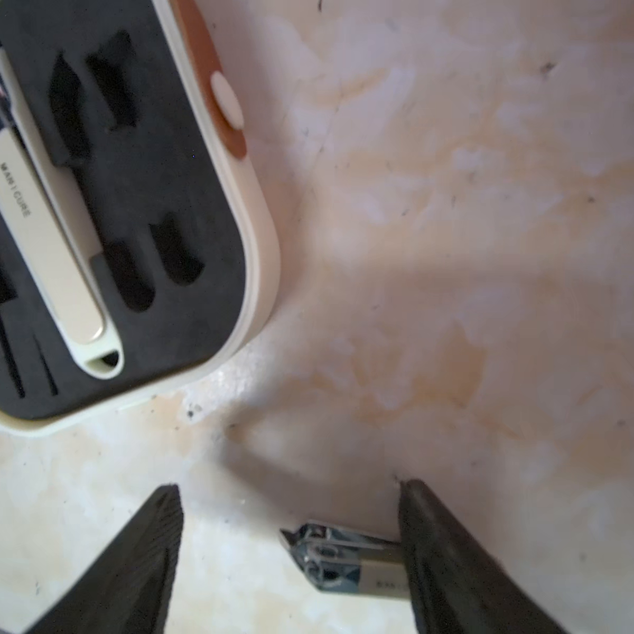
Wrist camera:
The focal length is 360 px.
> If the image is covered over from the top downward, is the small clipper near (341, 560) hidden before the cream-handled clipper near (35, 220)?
no
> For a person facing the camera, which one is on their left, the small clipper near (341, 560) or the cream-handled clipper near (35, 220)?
the small clipper
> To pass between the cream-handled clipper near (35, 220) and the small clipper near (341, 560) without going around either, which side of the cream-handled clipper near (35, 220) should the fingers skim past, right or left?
right
